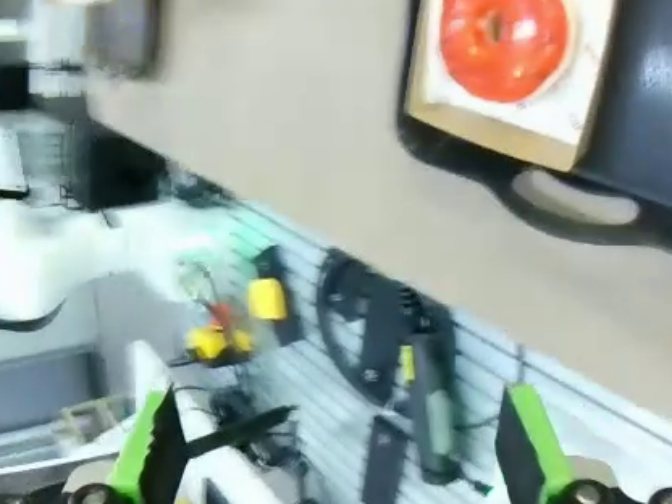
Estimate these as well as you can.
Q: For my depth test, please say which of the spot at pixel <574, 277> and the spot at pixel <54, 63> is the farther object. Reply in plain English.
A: Comparing the spot at pixel <574, 277> with the spot at pixel <54, 63>, the object at greater depth is the spot at pixel <54, 63>.
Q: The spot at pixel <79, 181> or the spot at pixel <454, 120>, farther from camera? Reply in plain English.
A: Of the spot at pixel <79, 181> and the spot at pixel <454, 120>, the one farther from the camera is the spot at pixel <79, 181>.
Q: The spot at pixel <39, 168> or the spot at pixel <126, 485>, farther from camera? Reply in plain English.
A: Of the spot at pixel <39, 168> and the spot at pixel <126, 485>, the one sitting further away is the spot at pixel <39, 168>.
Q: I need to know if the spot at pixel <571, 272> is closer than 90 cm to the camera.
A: Yes
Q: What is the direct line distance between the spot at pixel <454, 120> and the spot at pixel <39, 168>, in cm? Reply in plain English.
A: The Euclidean distance from the spot at pixel <454, 120> to the spot at pixel <39, 168> measures 184.2 cm.
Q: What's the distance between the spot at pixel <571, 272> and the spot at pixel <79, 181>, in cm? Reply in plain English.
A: Straight-line distance, the spot at pixel <571, 272> to the spot at pixel <79, 181>: 163.8 cm.
